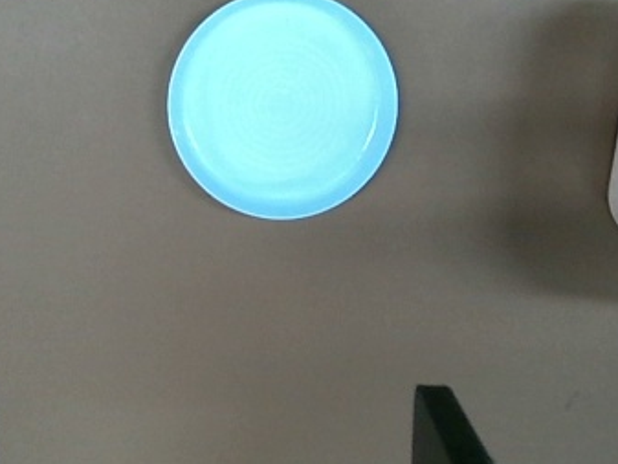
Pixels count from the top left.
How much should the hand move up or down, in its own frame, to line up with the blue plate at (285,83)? up 85 mm
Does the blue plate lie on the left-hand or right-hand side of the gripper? right
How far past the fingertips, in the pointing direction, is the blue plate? about 431 mm
